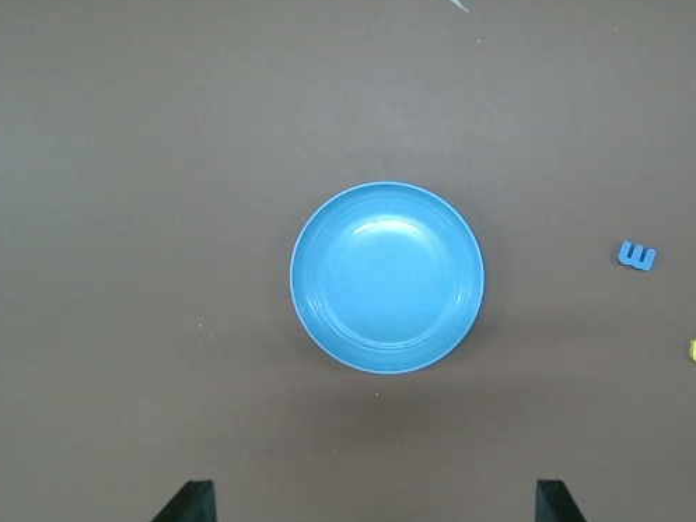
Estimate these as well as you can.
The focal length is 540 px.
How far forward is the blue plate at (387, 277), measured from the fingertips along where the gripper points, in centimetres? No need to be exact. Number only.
41
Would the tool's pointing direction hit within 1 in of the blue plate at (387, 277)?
no
